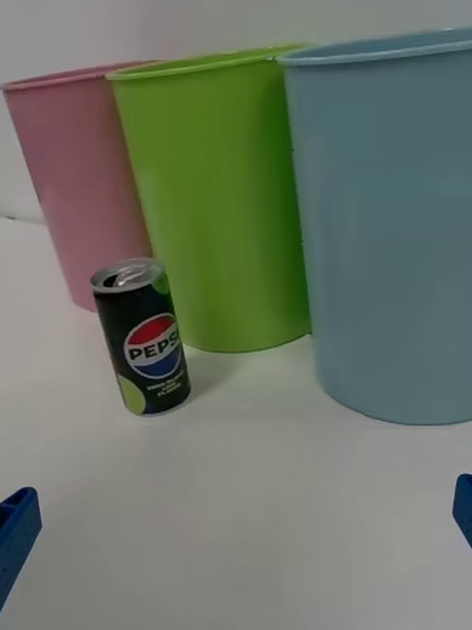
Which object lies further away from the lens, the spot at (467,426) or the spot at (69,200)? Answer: spot at (69,200)
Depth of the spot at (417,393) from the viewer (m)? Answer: 0.347
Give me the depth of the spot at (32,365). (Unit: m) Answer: 0.503
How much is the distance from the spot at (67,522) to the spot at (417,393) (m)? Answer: 0.225
